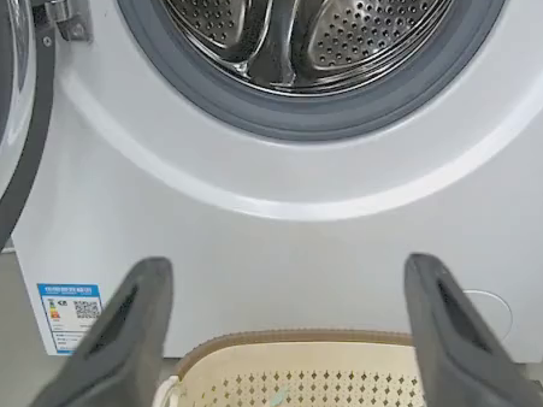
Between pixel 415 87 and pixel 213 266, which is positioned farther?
pixel 213 266

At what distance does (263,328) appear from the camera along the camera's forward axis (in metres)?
0.674

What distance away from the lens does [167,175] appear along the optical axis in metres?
0.587

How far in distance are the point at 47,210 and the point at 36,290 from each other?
0.111 metres

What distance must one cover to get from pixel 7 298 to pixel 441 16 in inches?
27.72

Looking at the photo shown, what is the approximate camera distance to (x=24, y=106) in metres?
0.371

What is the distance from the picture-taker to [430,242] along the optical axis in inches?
23.76

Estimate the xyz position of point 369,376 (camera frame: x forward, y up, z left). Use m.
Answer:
(0.588, -0.178, -0.098)

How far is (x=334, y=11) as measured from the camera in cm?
87.1

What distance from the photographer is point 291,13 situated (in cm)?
87.6

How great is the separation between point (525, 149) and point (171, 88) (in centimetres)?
33.8

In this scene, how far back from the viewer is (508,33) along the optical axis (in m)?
0.513

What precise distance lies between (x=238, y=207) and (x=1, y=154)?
26.6 centimetres

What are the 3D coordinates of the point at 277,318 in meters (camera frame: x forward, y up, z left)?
(0.667, -0.133, -0.005)

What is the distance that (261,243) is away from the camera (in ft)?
2.019

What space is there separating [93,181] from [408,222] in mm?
317

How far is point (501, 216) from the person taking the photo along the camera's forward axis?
58.6cm

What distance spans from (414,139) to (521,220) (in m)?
0.143

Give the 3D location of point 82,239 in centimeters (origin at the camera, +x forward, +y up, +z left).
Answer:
(62.3, -3.8, 19.9)
